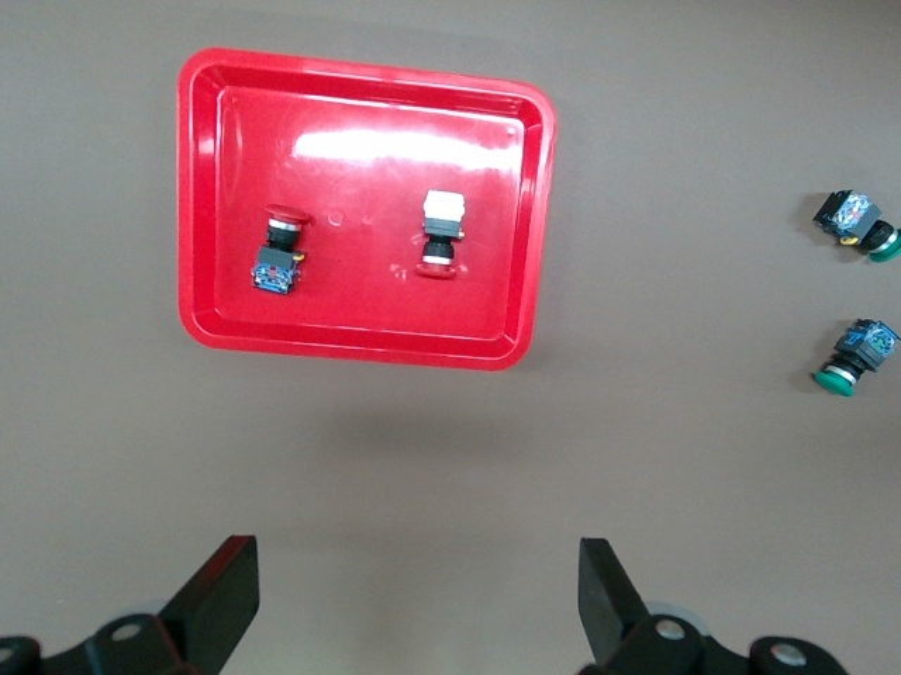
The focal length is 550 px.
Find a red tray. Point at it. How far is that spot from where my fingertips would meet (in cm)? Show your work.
Where the fingertips would meet: pixel (420, 549), depth ~ 16.4 cm
Red tray: pixel (339, 141), depth ~ 50.5 cm
Ahead = object depth - fingertip depth = 50.5 - 16.4 = 34.1 cm
Right of the fingertips ~ -9.6 cm
Down from the fingertips ~ -25.0 cm
Total distance = sqrt(ahead**2 + right**2 + down**2) = sqrt(34.1**2 + (-9.6)**2 + (-25.0)**2) = 43.4 cm
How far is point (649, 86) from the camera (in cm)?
51.0
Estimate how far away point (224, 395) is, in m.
0.549
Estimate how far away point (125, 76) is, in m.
0.486
